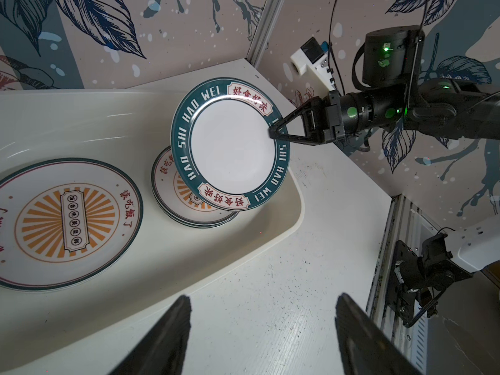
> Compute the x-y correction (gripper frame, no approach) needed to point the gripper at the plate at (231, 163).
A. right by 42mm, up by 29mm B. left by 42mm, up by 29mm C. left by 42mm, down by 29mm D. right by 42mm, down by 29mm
C
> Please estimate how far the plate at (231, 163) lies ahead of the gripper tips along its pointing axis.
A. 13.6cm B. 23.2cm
B
